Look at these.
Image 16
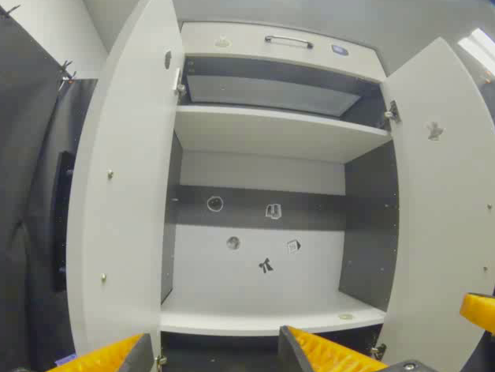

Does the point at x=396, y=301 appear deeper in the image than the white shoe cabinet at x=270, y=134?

Nope

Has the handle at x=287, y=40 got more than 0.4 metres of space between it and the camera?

Yep

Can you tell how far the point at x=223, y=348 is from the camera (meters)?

0.568

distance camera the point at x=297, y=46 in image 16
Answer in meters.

0.553

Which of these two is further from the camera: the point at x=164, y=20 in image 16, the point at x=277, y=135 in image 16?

point at x=277, y=135 in image 16

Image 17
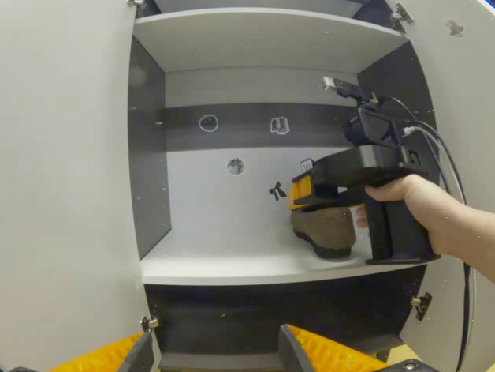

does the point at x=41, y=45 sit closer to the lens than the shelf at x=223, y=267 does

Yep

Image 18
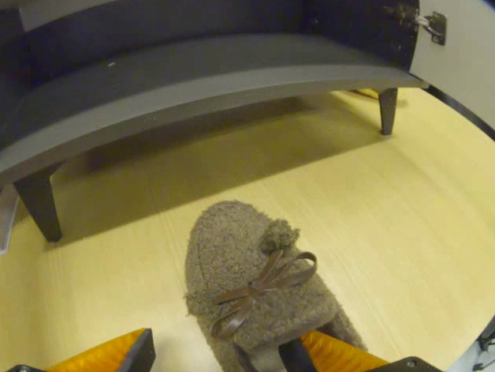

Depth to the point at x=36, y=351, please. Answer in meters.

0.101

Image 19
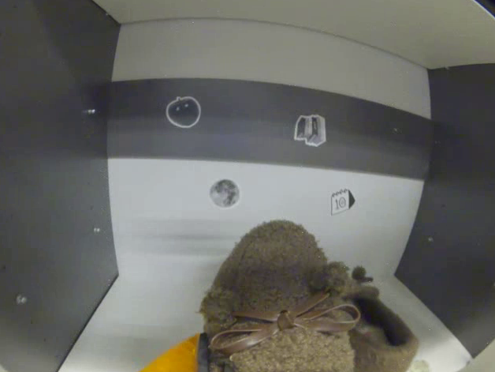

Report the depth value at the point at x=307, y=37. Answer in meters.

0.295

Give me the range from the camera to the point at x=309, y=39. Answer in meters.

0.296

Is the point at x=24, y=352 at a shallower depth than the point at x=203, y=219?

Yep

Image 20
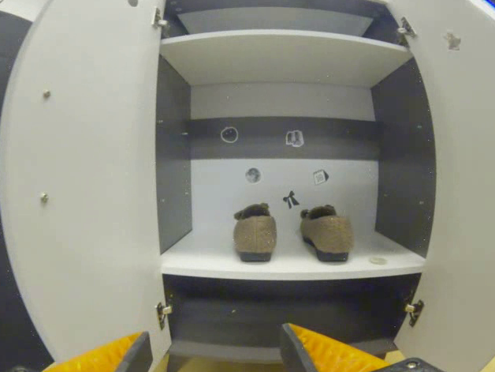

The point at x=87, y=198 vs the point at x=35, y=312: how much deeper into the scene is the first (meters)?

0.091

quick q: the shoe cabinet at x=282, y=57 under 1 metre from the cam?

Yep

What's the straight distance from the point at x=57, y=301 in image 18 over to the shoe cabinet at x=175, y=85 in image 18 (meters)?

0.215

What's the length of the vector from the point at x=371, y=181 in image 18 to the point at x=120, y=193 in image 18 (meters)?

0.264

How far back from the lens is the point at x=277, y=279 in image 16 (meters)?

0.645

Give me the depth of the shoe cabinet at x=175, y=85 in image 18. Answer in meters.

0.162

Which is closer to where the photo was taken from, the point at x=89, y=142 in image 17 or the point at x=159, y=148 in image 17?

point at x=89, y=142 in image 17

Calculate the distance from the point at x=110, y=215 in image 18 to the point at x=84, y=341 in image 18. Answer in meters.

0.133

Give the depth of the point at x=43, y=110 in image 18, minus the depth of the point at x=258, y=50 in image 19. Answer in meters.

-0.138

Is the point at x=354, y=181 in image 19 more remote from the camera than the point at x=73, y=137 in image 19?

Yep

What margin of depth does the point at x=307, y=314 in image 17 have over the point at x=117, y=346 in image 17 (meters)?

0.386

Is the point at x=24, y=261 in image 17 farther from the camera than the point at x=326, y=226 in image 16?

Nope

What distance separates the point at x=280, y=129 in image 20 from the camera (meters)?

0.643

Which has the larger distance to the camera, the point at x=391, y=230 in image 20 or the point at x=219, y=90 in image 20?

point at x=219, y=90 in image 20

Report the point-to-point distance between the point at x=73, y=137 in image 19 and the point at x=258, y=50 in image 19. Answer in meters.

0.258

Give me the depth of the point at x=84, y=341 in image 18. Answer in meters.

0.120

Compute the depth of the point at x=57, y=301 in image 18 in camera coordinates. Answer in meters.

0.140

